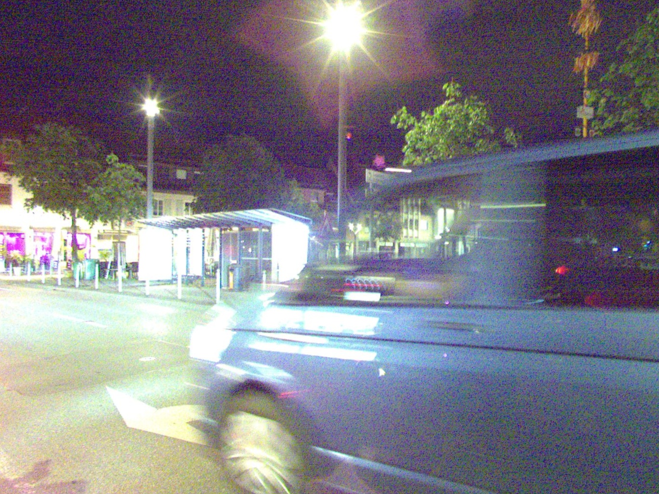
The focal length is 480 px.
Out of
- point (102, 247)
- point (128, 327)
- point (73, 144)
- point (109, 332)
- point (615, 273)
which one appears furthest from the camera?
point (102, 247)

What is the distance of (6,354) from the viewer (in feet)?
23.8

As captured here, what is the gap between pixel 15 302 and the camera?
14.8 m

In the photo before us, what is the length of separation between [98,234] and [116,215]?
16242 millimetres

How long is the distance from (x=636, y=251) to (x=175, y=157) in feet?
150

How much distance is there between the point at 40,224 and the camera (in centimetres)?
3579

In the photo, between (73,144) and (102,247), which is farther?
(102,247)

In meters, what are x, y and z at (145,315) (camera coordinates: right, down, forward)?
(-4.27, 1.56, 11.46)

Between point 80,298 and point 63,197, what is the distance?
11579mm

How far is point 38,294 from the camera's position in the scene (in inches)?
720

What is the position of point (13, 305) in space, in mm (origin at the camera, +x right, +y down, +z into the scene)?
(-8717, 1577, 13726)

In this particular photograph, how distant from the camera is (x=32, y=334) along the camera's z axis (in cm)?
882

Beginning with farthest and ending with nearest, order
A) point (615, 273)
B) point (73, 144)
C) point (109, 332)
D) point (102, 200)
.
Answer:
point (73, 144), point (102, 200), point (109, 332), point (615, 273)

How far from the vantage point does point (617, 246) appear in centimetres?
168

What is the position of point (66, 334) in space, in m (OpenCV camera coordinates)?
(-4.69, 1.52, 8.85)

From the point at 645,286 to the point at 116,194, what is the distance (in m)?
25.3

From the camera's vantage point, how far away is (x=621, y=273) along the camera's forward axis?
1683mm

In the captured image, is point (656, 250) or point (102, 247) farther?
point (102, 247)

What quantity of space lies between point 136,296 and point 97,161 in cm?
1694

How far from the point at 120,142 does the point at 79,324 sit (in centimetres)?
3649

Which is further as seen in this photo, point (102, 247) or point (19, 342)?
point (102, 247)

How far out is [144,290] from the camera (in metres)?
18.8

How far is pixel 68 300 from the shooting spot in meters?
15.9
